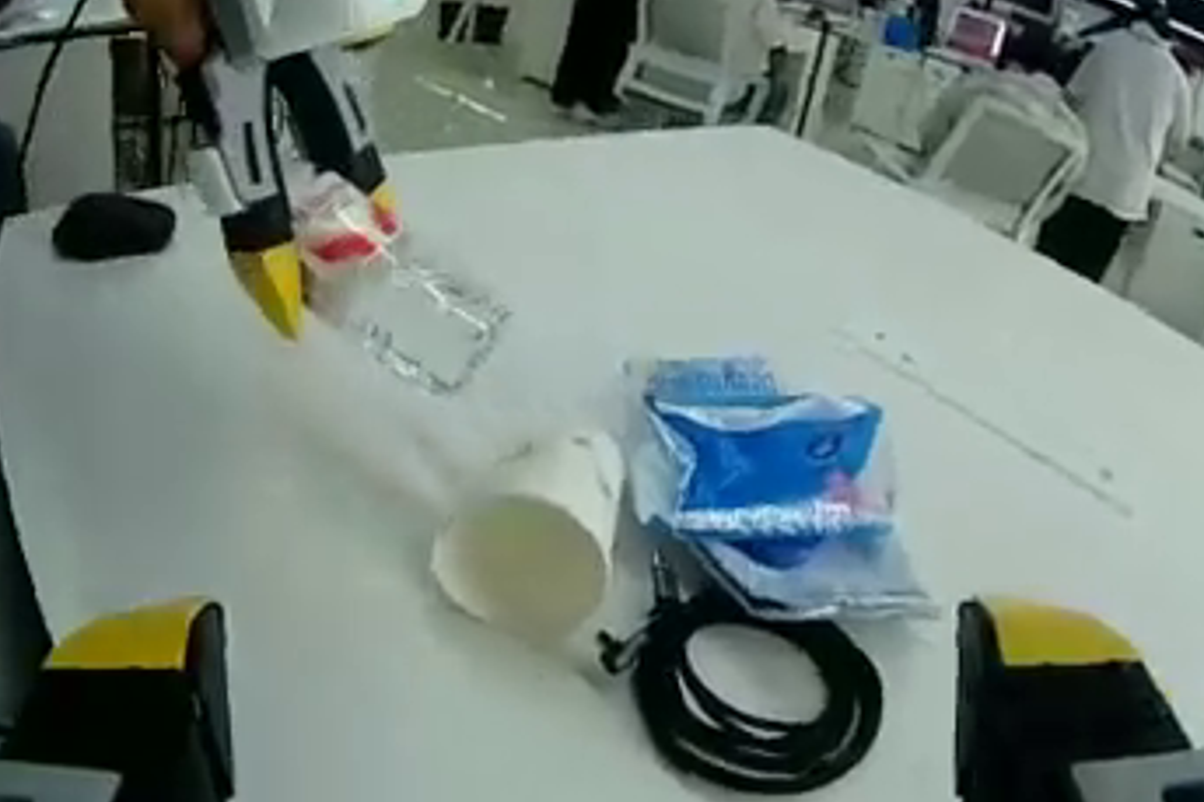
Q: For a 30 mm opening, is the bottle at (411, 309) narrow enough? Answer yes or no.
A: No.
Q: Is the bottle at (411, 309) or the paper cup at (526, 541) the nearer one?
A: The paper cup.
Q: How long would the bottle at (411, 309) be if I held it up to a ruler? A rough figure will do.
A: 100 mm.
